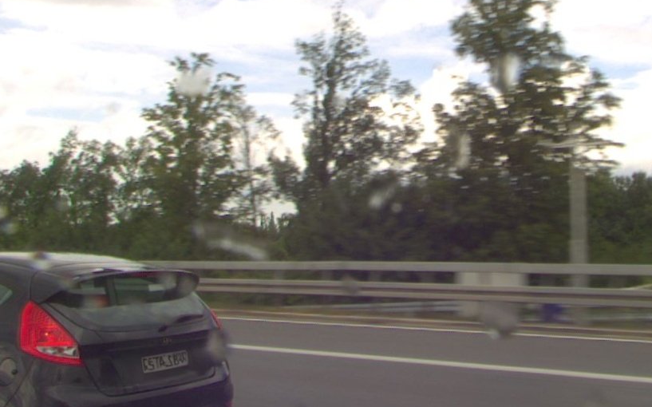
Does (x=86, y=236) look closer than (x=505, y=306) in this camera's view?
No

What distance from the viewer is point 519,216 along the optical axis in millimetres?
29337

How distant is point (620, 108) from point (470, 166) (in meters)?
6.74

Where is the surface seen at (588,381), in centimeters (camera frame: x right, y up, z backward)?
(297, -193, -858)

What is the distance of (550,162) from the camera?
28752 mm

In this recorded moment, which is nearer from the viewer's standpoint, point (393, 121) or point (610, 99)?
point (610, 99)

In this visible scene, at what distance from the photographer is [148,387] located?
378cm

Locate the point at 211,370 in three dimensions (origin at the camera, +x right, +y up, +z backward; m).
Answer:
(-0.55, -0.78, -3.81)

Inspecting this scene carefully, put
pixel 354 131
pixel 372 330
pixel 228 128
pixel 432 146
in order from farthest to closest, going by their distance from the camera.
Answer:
pixel 354 131 → pixel 228 128 → pixel 432 146 → pixel 372 330

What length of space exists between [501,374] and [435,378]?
0.91 metres

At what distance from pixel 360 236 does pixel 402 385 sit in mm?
21206

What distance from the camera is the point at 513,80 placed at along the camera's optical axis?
34.3 meters

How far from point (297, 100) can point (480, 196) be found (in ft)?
47.8

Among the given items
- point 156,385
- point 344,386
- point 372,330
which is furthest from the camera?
point 372,330

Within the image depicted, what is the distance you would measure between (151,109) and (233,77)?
4.67 m

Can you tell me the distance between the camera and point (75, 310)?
454 centimetres

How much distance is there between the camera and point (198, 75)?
134 feet

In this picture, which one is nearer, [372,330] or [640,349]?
[640,349]

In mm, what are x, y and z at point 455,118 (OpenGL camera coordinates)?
(5196, 3258, -31190)

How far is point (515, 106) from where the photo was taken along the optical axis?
28.4 meters

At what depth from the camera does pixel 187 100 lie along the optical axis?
4085cm

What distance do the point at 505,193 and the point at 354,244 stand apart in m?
6.13

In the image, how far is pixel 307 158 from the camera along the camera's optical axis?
44788 millimetres
